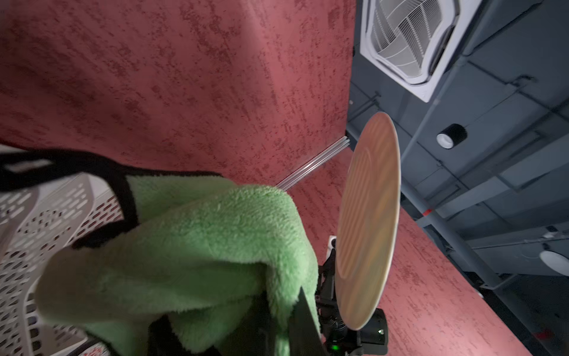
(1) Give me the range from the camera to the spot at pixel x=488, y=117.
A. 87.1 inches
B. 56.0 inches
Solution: A
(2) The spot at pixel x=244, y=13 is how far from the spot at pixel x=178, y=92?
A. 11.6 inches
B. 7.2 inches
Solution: B
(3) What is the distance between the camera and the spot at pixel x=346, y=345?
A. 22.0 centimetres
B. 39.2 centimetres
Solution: B
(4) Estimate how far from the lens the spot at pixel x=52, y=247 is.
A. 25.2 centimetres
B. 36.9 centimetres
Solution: B
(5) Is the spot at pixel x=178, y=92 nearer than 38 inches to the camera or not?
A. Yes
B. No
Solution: A
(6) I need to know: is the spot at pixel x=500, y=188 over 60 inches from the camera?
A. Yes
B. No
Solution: A
